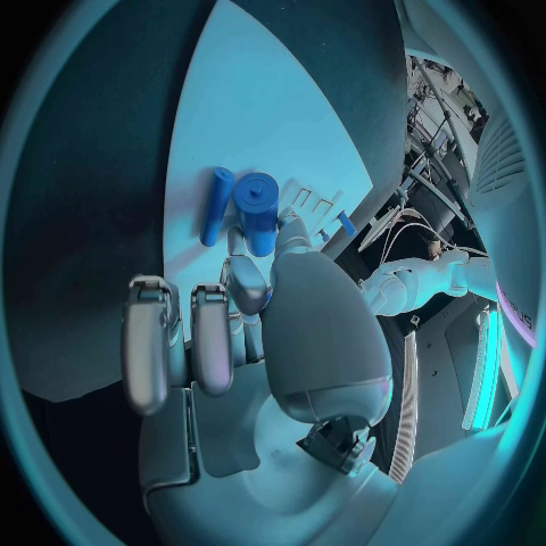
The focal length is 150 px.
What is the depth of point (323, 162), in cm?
14.4
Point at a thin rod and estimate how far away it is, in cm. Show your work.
Location: (217, 206)
Edge pixels: (206, 246), (226, 169)
Size in pixels = sqrt((226 - 206)^2 + (246 - 169)^2) = 80 px
Actual size: about 5.0 cm
Distance = focal length * actual size / size in pixels = 150 * 5.0 / 80 = 9.4 cm
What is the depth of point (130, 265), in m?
0.098
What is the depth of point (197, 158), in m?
0.078
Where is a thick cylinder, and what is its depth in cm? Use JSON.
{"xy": [258, 208], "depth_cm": 10.3}
